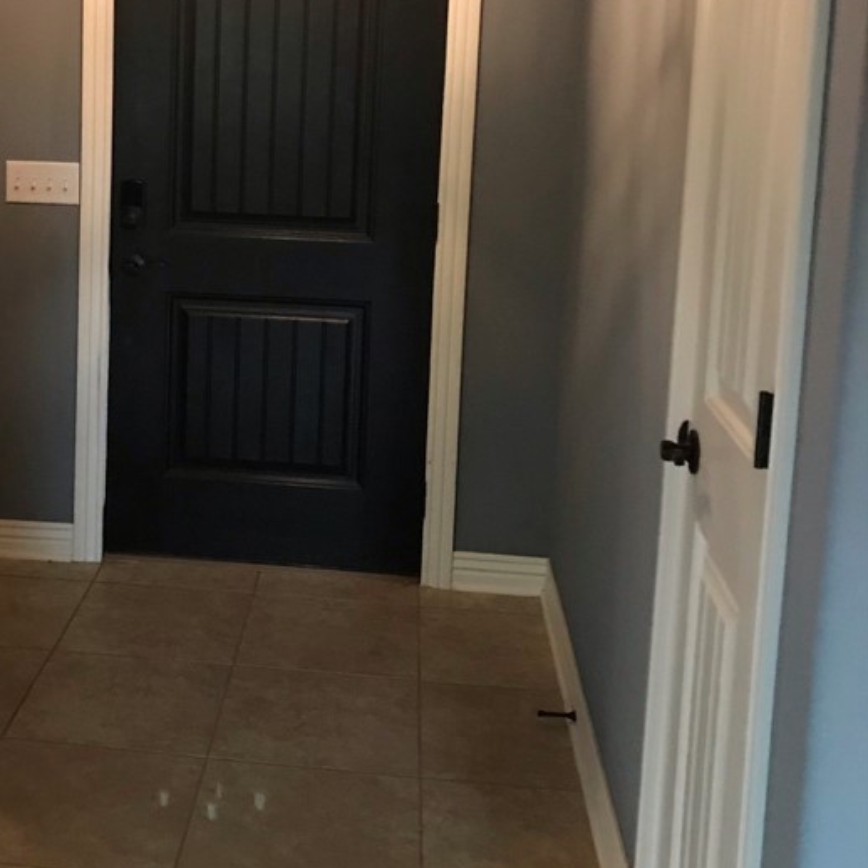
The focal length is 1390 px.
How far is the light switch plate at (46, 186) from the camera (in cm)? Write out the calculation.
Edges: (4, 182), (79, 184)
Actual size ≈ 21.4 cm
Apparent size = sqrt((79 - 4)^2 + (184 - 182)^2) = 75 px
Depth = focal length * actual size / apparent size = 1390 * 21.4 / 75 = 396.6 cm
